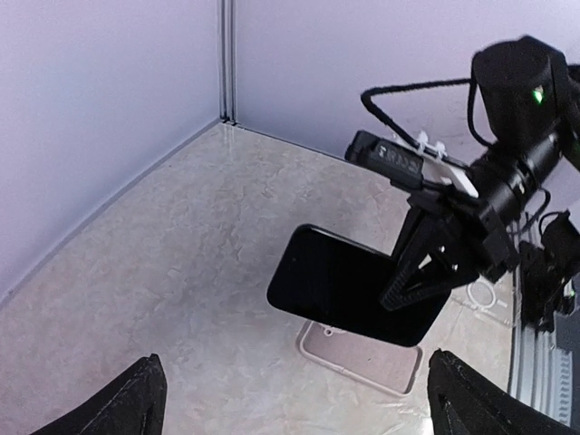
Of the green light @ column 538, row 92 and the black phone @ column 329, row 281, which do my fingertips lie closer to? -> Should be the black phone.
